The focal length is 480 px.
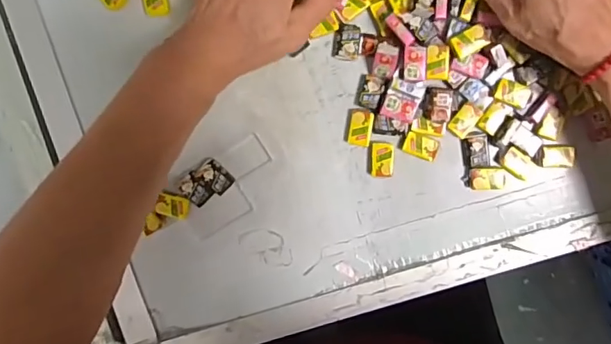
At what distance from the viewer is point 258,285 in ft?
1.325

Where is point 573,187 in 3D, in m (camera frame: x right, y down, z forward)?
(0.210, 0.013, 0.357)

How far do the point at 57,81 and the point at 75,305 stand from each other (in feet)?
0.626

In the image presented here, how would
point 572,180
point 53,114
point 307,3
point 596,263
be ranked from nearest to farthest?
point 307,3, point 572,180, point 53,114, point 596,263

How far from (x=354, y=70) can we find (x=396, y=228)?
0.129 metres

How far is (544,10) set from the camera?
0.271 metres

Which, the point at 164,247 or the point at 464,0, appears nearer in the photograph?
the point at 464,0

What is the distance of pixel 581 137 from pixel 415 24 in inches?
6.16

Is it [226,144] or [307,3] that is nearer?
[307,3]

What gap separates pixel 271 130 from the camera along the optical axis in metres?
0.378

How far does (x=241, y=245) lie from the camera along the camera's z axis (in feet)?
1.304

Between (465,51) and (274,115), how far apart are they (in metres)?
0.152

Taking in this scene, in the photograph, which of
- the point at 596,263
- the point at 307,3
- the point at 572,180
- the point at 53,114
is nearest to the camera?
the point at 307,3

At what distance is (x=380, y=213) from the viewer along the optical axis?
381 mm

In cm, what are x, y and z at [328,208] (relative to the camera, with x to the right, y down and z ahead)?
(2.0, 2.8, 38.5)

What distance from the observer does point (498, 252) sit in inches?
14.68

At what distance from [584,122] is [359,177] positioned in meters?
0.179

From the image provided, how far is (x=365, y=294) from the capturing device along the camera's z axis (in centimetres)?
39.2

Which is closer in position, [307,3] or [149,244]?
[307,3]

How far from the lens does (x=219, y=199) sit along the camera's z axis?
15.28 inches

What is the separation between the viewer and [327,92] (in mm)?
369

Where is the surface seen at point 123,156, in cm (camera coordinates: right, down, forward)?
(-10.1, -1.0, 28.6)

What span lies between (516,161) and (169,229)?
274 millimetres
